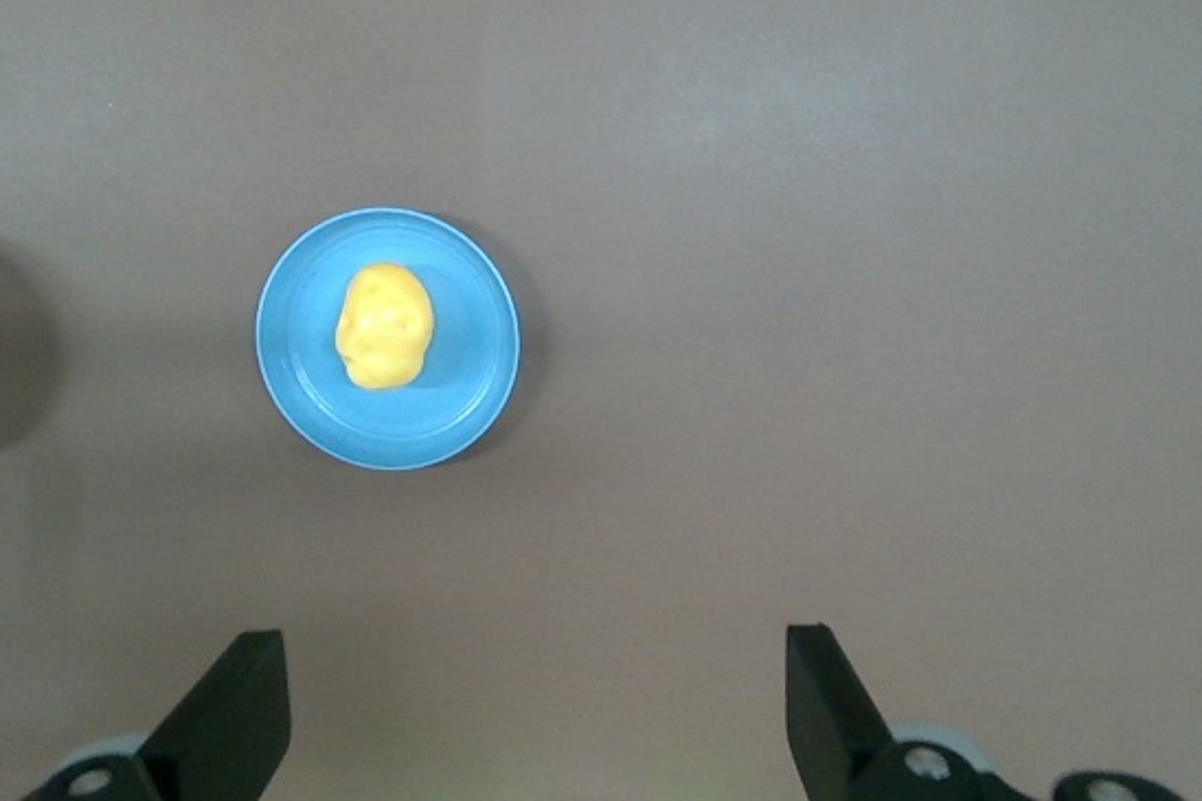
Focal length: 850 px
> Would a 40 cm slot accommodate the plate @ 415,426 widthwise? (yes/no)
yes
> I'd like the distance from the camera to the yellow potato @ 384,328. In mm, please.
Estimated at 594 mm.
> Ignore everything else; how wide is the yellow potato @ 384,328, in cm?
I'd say 6.5 cm.
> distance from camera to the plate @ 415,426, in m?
About 0.649 m from the camera.
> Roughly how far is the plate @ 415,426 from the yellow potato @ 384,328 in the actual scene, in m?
0.094 m
